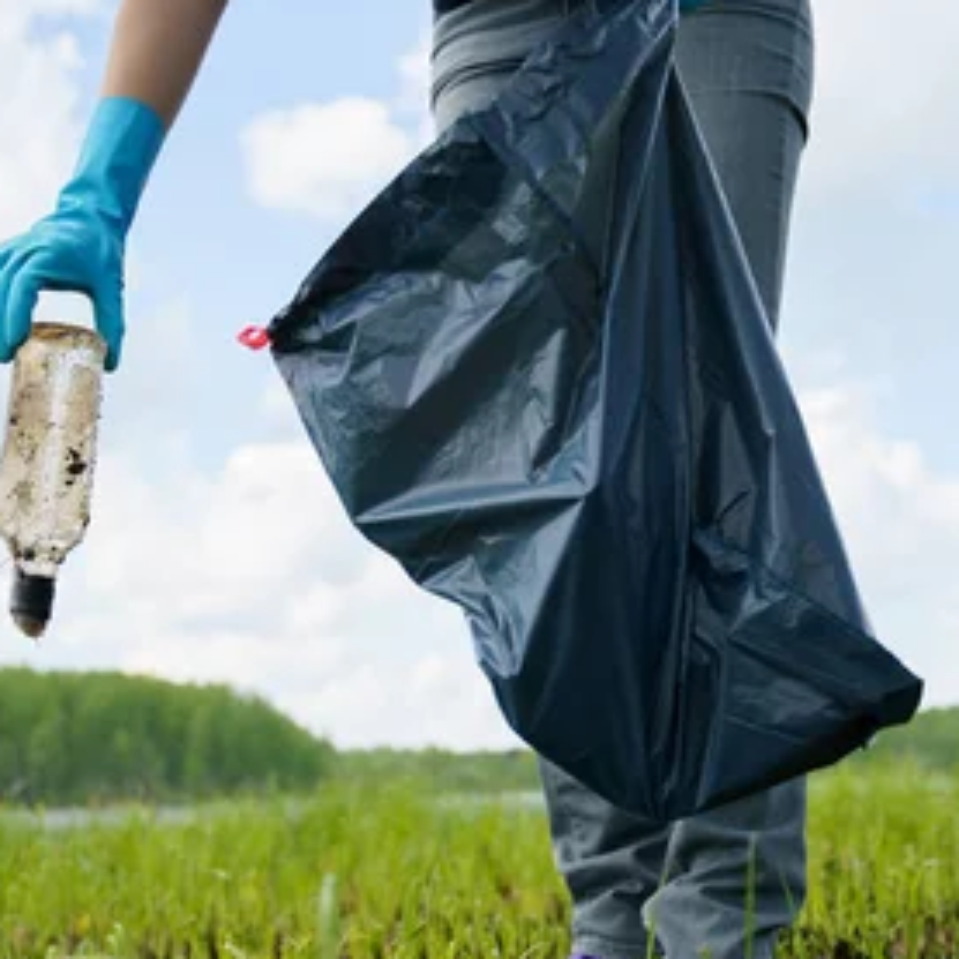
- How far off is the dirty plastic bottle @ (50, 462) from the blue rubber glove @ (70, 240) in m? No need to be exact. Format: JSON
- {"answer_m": 0.2}
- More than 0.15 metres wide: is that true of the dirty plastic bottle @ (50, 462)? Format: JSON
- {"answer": false}
